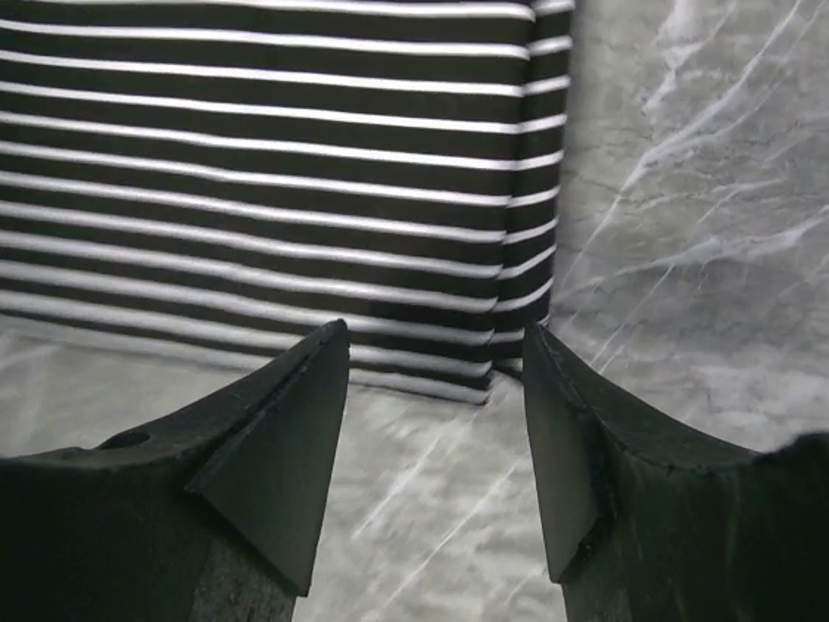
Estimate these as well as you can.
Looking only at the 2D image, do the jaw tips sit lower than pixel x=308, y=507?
No.
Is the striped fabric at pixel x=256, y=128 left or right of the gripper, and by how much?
Roughly 57 millimeters left for the striped fabric.
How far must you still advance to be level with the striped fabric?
Looks like 68 millimeters.
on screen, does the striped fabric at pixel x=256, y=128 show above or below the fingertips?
In the picture, the striped fabric at pixel x=256, y=128 is above the fingertips.
